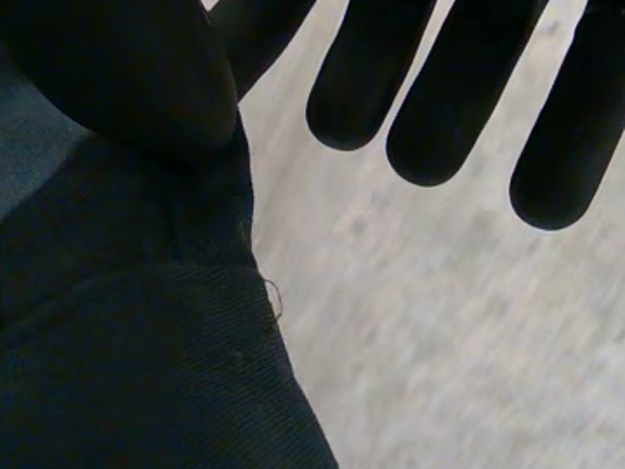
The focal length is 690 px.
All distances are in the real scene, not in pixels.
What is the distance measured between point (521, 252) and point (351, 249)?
0.148 metres

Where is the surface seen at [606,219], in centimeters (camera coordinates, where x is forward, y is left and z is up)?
(53.0, -23.2, 1.2)

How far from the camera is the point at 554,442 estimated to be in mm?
550

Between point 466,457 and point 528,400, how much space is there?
7.3cm

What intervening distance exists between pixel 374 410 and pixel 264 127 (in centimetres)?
27.8

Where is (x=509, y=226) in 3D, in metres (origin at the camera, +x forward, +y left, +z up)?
(0.563, -0.164, 0.007)

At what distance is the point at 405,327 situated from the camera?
1.967 ft

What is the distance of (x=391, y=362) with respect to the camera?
603 mm

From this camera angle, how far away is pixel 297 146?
0.634 meters

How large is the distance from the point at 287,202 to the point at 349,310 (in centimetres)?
11.5

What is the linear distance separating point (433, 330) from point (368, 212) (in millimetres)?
117

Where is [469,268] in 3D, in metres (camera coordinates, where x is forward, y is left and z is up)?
(0.579, -0.134, -0.028)

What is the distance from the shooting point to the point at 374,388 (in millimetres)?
608

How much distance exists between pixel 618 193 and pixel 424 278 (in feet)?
0.568

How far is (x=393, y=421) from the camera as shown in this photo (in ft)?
1.971

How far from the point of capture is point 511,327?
0.563m

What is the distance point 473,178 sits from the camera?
574mm

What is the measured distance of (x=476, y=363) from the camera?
0.577m
